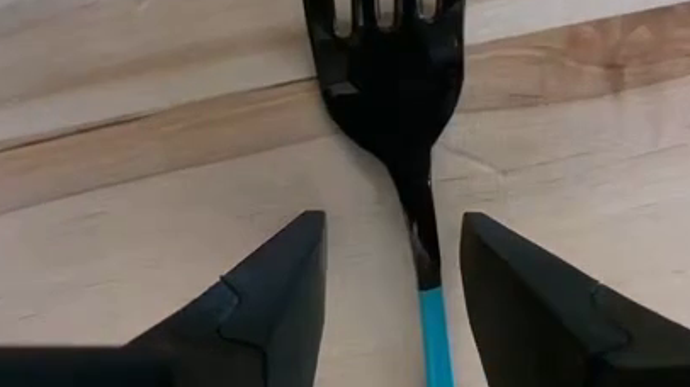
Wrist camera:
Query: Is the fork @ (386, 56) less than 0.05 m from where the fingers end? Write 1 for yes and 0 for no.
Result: 1
